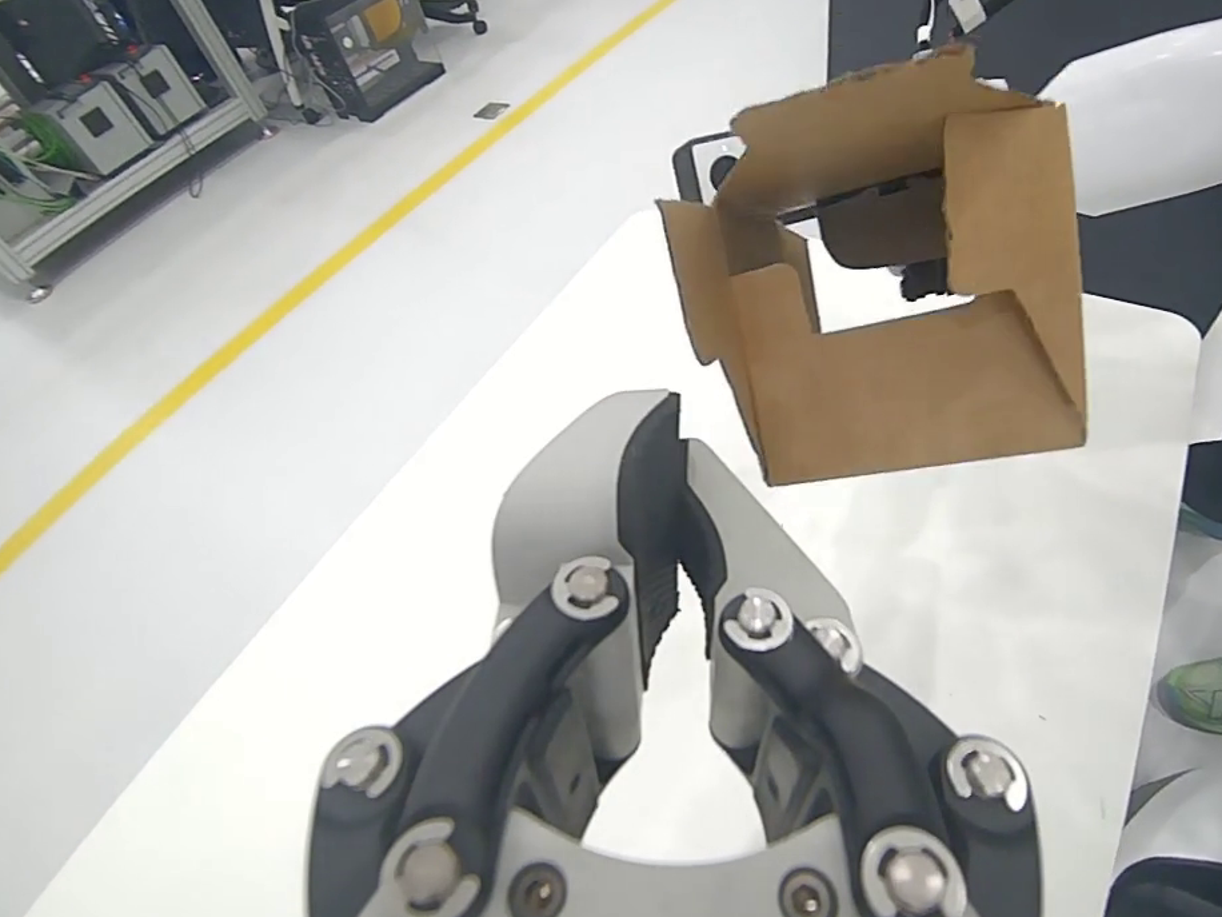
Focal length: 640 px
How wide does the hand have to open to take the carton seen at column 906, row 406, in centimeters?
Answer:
approximately 8.9cm
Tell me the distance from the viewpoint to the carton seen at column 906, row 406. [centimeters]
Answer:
approximately 16.1cm
